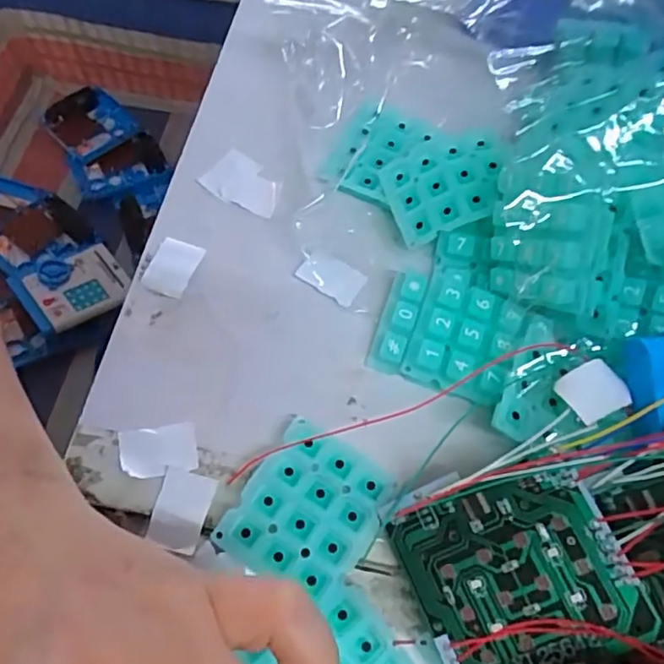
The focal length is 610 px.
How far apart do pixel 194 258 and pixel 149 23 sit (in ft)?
3.024

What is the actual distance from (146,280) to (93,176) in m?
0.919

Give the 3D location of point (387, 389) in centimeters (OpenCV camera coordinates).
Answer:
(2.5, 2.6, 27.0)

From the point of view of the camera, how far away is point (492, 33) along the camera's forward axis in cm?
30.6

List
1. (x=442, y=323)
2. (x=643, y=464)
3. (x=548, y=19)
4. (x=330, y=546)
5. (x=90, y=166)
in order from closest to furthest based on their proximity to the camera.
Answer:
(x=643, y=464) → (x=330, y=546) → (x=442, y=323) → (x=548, y=19) → (x=90, y=166)

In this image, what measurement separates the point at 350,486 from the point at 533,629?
0.265ft

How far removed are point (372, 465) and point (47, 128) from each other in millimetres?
1083

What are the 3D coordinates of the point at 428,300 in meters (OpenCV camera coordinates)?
(0.043, -0.014, 0.270)

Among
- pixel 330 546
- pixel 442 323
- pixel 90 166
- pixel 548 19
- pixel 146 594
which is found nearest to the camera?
pixel 146 594

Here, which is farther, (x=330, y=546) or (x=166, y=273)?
(x=166, y=273)

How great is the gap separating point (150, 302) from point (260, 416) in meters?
0.073

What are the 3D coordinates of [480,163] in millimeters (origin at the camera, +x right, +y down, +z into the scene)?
(71, -80, 288)

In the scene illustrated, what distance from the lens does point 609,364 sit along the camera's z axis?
0.245 m

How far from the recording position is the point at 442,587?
22.1cm

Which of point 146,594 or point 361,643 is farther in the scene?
point 361,643

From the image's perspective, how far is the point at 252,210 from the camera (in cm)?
30.5

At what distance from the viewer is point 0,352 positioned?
20.9cm

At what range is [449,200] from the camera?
0.282 m

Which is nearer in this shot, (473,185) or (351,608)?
(351,608)

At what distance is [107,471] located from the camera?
239mm

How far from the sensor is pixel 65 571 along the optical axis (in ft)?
0.511

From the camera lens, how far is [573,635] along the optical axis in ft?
0.665

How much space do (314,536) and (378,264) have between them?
0.434ft
